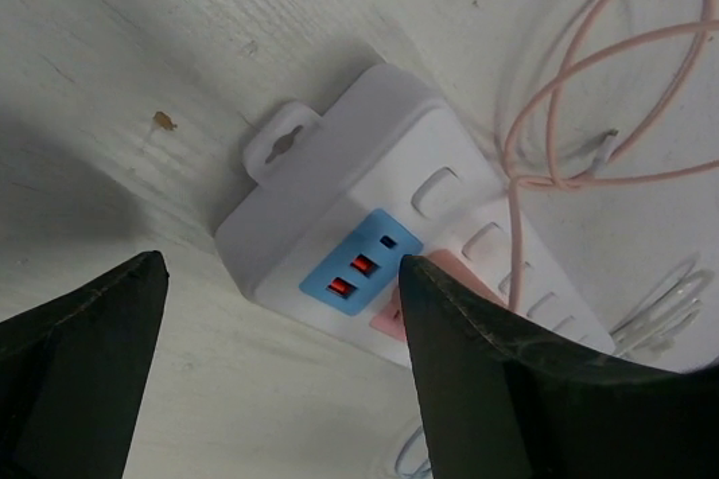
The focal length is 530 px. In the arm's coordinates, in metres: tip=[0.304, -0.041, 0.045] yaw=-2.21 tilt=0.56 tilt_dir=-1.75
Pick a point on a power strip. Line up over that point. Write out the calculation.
Power strip: pixel (370, 182)
Spot straight below the gripper: (280, 266)
Offset right in the picture ≈ 0.026 m
Offset up in the picture ≈ 0.022 m
Picture right, in the arm's axes = (cos(yaw), sin(yaw)) = (cos(-2.21), sin(-2.21)) = (-0.597, -0.803)
Picture up, in the arm's axes = (-sin(yaw), cos(yaw)) = (0.803, -0.597)
Move = offset right × picture right + offset up × picture up = 0.026 × (-0.597, -0.803) + 0.022 × (0.803, -0.597) = (0.002, -0.034) m
Goal = tip + move = (0.304, -0.041) + (0.002, -0.034) = (0.306, -0.075) m
Length of the move = √(0.002² + (-0.034)²) = 0.034 m
Lined up to begin with (within 0.02 m)? 0.034 ≥ 0.02, so no
